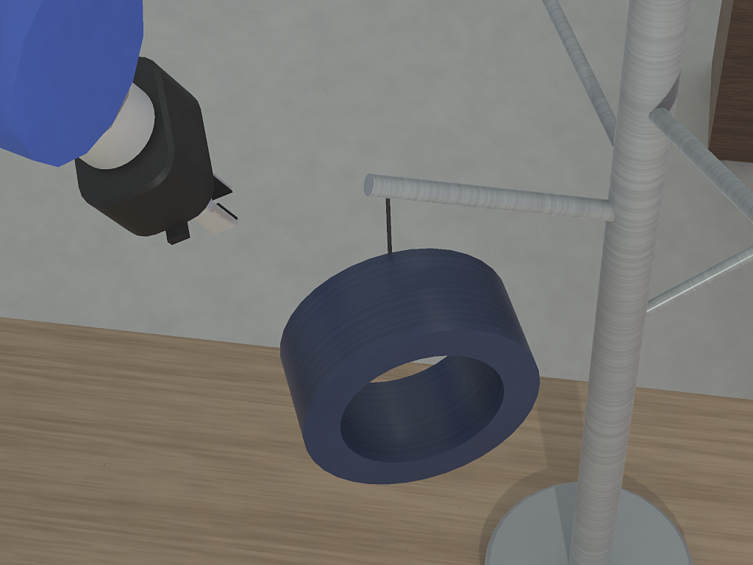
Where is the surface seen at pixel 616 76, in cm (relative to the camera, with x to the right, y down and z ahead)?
(37.2, -31.9, 261.0)

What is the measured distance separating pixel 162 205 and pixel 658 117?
31.7 cm

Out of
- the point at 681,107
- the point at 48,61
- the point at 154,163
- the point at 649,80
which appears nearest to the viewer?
the point at 649,80

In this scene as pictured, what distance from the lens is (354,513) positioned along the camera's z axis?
104.4cm

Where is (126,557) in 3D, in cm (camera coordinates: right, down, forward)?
(-15.3, 16.8, 102.9)

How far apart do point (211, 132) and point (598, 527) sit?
5.572 feet

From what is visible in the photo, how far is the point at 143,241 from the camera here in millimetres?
2419

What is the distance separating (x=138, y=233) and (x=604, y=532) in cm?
31.0

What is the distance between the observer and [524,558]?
1004 millimetres

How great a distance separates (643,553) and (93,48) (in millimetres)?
451

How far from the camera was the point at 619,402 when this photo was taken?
33.59 inches

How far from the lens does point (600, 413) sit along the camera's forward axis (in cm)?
86.3

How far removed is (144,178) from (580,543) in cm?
32.3

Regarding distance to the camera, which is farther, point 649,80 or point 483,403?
point 483,403

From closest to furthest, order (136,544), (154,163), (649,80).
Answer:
(649,80) → (154,163) → (136,544)

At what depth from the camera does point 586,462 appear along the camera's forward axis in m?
0.90

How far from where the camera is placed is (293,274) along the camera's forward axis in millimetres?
2370

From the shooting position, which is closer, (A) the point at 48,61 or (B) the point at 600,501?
(A) the point at 48,61

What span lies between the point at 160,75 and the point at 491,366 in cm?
28.3

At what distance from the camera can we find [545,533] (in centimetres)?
101.4

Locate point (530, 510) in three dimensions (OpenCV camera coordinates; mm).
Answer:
(94, 139, 1025)

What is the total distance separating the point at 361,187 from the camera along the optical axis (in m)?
2.47

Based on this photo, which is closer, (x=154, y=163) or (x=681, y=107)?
(x=154, y=163)
